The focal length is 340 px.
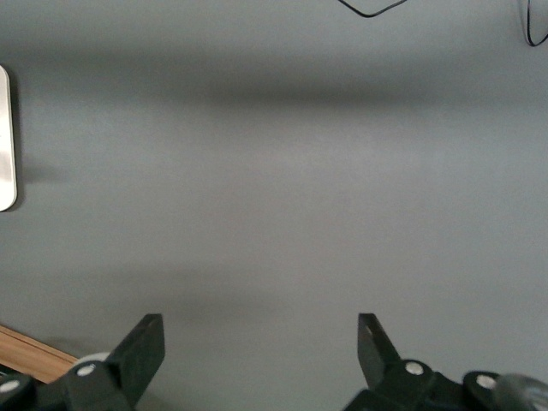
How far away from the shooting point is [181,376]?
0.638m

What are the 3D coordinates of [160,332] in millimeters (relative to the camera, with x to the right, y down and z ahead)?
(-50, 54, 143)

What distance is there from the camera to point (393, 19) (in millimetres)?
556

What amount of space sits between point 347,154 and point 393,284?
254 millimetres

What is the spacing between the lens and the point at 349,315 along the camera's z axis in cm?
64.3

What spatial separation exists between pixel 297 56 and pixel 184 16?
7.52 inches

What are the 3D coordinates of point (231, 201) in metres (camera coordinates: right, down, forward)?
(-0.083, -0.002, 0.592)

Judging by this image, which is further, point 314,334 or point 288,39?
point 314,334

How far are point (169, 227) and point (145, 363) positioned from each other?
1.602 ft

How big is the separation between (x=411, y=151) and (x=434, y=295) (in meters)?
0.271

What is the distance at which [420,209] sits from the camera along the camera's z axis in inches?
23.76

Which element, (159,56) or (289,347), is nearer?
(159,56)

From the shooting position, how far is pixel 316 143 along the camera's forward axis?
58.2cm

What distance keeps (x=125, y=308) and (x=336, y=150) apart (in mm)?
468

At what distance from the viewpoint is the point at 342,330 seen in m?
0.634

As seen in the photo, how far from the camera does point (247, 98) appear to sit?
0.568 m

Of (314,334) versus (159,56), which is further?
(314,334)

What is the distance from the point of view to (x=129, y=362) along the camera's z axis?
113mm

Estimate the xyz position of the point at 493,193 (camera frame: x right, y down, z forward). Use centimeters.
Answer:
(38.0, -1.8, 60.6)

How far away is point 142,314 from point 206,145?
0.344 meters

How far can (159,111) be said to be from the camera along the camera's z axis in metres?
0.566
